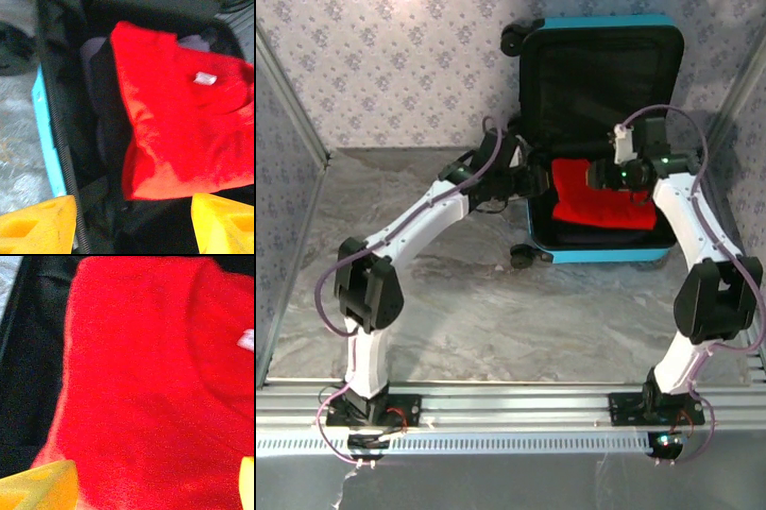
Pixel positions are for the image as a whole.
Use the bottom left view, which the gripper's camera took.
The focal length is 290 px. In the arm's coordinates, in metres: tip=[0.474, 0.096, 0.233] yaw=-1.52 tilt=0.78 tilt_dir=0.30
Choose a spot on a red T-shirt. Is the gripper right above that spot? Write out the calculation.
Red T-shirt: at (162, 400)
Where the gripper would land: (190, 465)
Gap right in the picture ≈ -0.015 m
Gap up in the picture ≈ 0.039 m
Picture right, in the arm's axes = (cos(yaw), sin(yaw)) = (cos(-1.52), sin(-1.52)) = (0.051, -0.999)
Picture up, in the arm's axes = (-sin(yaw), cos(yaw)) = (0.999, 0.051)
Move = gap right × picture right + gap up × picture up = -0.015 × (0.051, -0.999) + 0.039 × (0.999, 0.051) = (0.038, 0.017) m
Goal = tip + move = (0.474, 0.096) + (0.038, 0.017) = (0.512, 0.113) m
Distance to move = √(0.038² + 0.017²) = 0.042 m
Lined up (within 0.02 m)? 0.042 ≥ 0.02, so no
